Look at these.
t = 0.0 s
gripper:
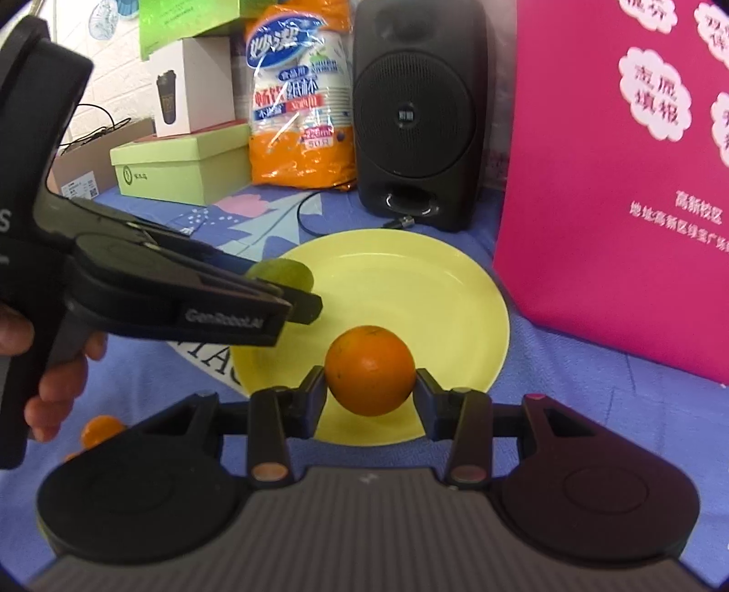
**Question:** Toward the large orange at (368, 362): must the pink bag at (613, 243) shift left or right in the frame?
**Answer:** Left

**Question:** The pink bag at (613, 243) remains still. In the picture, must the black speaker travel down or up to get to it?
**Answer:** Down

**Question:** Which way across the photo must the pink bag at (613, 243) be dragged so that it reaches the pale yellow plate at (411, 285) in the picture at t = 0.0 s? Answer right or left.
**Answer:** Left

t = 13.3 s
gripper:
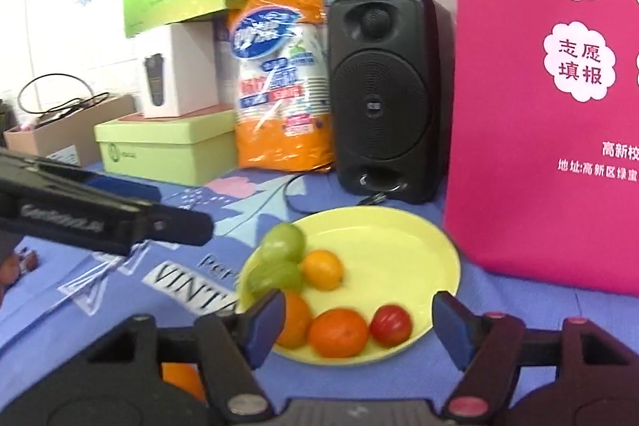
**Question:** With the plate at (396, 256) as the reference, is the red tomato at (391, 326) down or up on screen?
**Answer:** Down

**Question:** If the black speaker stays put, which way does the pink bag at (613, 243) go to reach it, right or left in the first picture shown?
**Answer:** Left

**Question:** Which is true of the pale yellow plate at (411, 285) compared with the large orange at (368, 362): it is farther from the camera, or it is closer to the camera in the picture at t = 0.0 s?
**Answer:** Farther

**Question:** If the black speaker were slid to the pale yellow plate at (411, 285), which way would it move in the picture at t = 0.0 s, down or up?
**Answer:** Down

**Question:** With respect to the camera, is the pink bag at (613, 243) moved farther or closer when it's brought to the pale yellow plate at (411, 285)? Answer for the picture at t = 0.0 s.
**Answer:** Farther

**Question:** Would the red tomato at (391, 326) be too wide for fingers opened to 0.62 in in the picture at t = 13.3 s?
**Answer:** Yes

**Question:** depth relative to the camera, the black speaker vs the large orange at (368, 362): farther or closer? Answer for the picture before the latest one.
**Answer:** Farther

